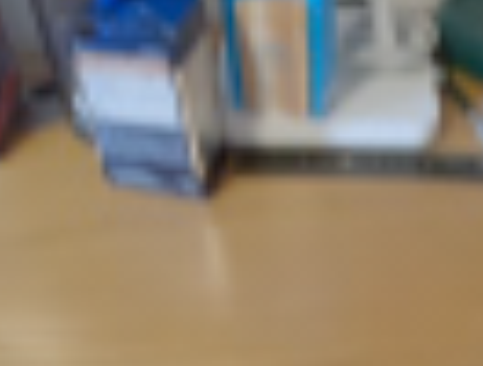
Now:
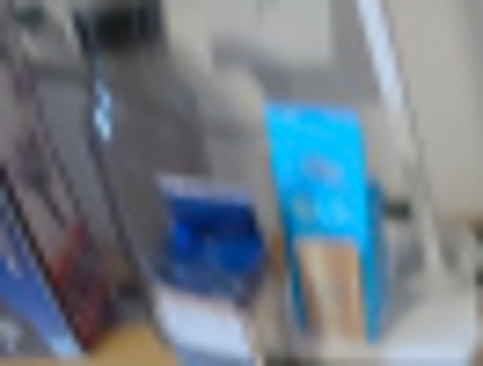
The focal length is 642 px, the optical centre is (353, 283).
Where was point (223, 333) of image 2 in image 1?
[150, 100]
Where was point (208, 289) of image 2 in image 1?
[136, 45]
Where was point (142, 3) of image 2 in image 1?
out of view
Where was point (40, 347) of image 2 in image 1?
out of view
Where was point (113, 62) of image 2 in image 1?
out of view
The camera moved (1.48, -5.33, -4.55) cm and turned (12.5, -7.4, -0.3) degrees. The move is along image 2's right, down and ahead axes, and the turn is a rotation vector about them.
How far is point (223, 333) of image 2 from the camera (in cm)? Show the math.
Same point in image 1: (150, 100)
Lens distortion: too large to triangulate
Depth ≈ 36.7 cm
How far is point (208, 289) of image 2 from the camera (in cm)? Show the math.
Same point in image 1: (136, 45)
Lens distortion: too large to triangulate
Depth ≈ 34.9 cm
